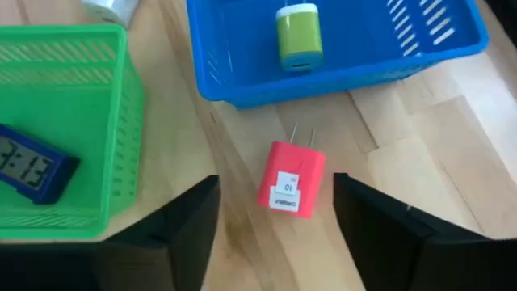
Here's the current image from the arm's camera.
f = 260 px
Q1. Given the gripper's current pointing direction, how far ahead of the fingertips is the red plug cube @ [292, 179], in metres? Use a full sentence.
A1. Only counting the approach direction, the red plug cube @ [292, 179] is forward of the fingertip plane by 0.04 m.

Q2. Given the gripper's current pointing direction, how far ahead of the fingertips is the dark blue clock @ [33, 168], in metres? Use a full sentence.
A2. Only counting the approach direction, the dark blue clock @ [33, 168] is forward of the fingertip plane by 0.06 m.

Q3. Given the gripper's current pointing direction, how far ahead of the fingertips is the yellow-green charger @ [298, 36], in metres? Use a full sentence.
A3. Only counting the approach direction, the yellow-green charger @ [298, 36] is forward of the fingertip plane by 0.09 m.

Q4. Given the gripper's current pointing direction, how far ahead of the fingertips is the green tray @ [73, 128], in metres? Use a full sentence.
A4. Only counting the approach direction, the green tray @ [73, 128] is forward of the fingertip plane by 0.09 m.

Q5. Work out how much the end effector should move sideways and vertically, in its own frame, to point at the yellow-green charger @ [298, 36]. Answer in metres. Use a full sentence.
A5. To line the gripper up with the yellow-green charger @ [298, 36] in its own frame, it should move 0.02 m right and 0.06 m up.

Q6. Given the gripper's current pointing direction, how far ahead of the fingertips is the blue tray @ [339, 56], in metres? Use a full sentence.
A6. Only counting the approach direction, the blue tray @ [339, 56] is forward of the fingertip plane by 0.11 m.

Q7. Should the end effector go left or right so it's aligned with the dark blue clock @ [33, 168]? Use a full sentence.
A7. Measured against the claw, the dark blue clock @ [33, 168] lies left.

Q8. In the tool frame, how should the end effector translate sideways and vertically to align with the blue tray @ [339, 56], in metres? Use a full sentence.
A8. In the end effector's frame, pointing the fingers straight at the blue tray @ [339, 56] calls for a shift of 0.05 m right and 0.05 m up.

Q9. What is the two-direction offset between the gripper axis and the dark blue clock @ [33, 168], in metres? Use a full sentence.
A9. In the gripper's own frame, pointing the fingers straight at the dark blue clock @ [33, 168] calls for a shift of 0.16 m left and 0.02 m down.

